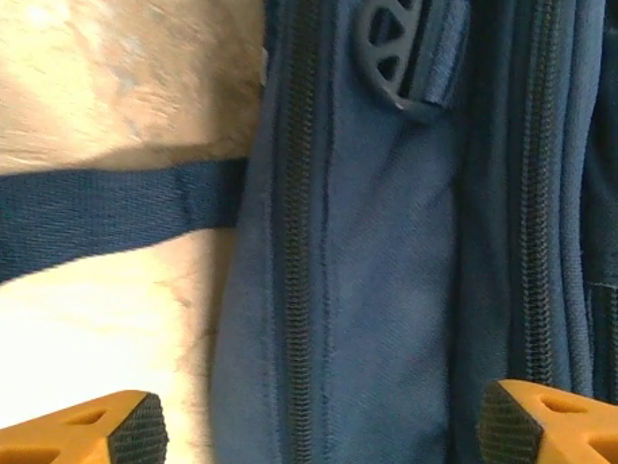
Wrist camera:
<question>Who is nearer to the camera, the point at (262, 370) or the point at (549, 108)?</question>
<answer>The point at (549, 108).</answer>
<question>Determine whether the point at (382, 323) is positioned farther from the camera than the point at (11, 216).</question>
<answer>Yes.</answer>
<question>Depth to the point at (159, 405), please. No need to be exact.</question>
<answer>95 mm.</answer>
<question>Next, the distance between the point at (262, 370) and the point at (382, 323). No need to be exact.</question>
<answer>35 mm.</answer>
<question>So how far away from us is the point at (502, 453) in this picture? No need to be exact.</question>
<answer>84 mm.</answer>
